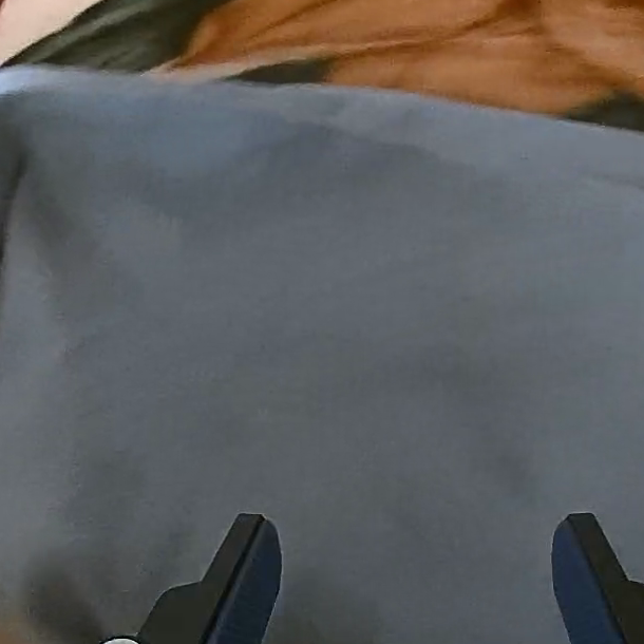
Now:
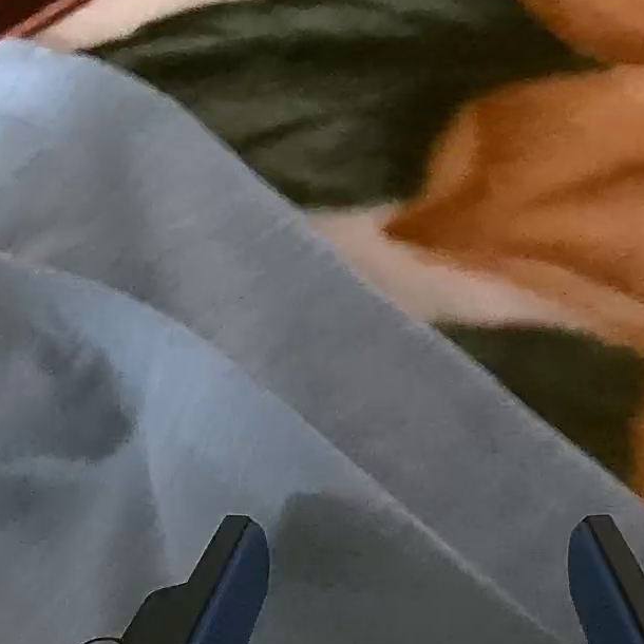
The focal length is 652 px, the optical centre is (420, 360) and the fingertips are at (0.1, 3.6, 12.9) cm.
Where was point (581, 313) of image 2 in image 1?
[288, 56]
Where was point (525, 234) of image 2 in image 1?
[249, 45]
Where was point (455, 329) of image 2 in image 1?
[218, 79]
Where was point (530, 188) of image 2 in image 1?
[250, 31]
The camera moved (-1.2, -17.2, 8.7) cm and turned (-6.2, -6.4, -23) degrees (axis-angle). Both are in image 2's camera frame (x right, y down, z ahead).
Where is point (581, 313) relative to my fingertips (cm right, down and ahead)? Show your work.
Same point in image 1: (288, 56)
Lens distortion: too large to triangulate
Estimated depth: about 18.5 cm
Right of the camera = (x - centre x) * depth / focal length = (581 - 420) * 18.5 / 652 = 4.6 cm
Down from the camera = (y - centre y) * depth / focal length = (313 - 360) * 18.5 / 652 = -1.3 cm
From the fingertips = (right, down, depth) - fingertips = (4.6, -1.3, 18.5) - (0.1, 3.6, 12.9) = (4.5, -4.9, 5.6) cm
Between the fingers? no
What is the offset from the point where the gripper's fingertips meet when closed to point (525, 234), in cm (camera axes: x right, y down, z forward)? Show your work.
Same point in image 1: (249, 45)
Lens distortion: too large to triangulate
Estimated depth: about 20.2 cm
Right of the camera = (x - centre x) * depth / focal length = (525 - 420) * 20.2 / 652 = 3.3 cm
Down from the camera = (y - centre y) * depth / focal length = (234 - 360) * 20.2 / 652 = -3.9 cm
From the fingertips = (right, down, depth) - fingertips = (3.3, -3.9, 20.2) - (0.1, 3.6, 12.9) = (3.2, -7.5, 7.3) cm
Between the fingers? no
